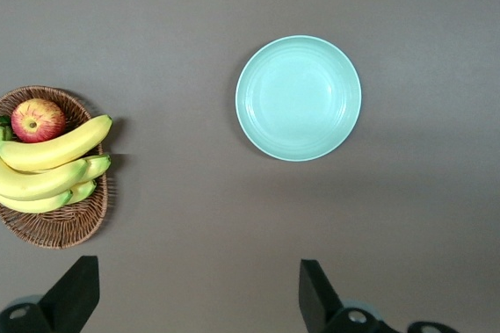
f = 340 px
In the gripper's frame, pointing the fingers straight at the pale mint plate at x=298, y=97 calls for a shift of 0.136 m to the right and 0.113 m up.
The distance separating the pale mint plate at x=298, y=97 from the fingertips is 0.445 m.
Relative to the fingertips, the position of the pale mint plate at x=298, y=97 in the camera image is higher.
